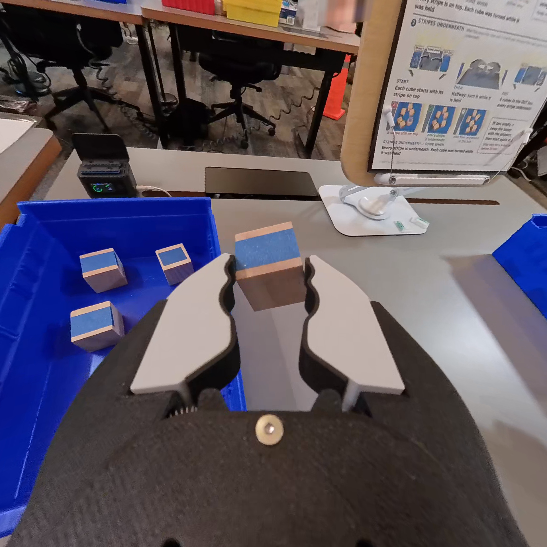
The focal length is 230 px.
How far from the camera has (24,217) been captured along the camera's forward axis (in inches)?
10.29

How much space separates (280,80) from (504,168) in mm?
3736

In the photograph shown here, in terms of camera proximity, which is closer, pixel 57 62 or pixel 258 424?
pixel 258 424

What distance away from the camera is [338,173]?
1.993 ft

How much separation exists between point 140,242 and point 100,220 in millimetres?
55

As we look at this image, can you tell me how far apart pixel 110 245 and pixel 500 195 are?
979 millimetres

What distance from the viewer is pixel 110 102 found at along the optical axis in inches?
76.25

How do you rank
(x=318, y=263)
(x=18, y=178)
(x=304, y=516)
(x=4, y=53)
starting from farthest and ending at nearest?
(x=4, y=53) > (x=18, y=178) > (x=318, y=263) > (x=304, y=516)

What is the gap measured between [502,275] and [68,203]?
746 millimetres

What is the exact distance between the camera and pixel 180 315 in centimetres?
8.4

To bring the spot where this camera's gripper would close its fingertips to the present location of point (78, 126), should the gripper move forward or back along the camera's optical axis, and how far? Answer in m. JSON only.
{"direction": "forward", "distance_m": 1.637}

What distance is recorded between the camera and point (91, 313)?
261 mm

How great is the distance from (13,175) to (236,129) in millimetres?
2082

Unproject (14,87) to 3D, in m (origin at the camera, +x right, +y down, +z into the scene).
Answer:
(-2.178, -1.562, 1.931)

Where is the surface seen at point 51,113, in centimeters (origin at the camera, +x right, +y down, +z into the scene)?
(-165.9, -119.5, 171.4)

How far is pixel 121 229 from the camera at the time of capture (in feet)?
1.03

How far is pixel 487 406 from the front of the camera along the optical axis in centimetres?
31.2

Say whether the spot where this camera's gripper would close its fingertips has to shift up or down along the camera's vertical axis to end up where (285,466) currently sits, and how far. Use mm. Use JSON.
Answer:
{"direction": "down", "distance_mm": 47}

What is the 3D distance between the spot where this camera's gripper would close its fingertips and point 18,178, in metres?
0.51

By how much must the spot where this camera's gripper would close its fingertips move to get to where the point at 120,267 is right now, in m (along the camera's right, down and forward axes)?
(-0.206, 0.002, 0.166)

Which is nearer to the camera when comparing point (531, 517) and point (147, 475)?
point (147, 475)

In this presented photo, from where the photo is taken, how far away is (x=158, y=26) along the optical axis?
3.58 meters

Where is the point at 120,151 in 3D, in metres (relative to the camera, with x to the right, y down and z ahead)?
(-0.273, -0.217, 0.410)

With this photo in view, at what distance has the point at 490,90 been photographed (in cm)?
32.4

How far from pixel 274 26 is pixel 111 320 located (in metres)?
1.71

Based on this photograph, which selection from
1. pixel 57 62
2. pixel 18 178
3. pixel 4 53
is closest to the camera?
pixel 18 178
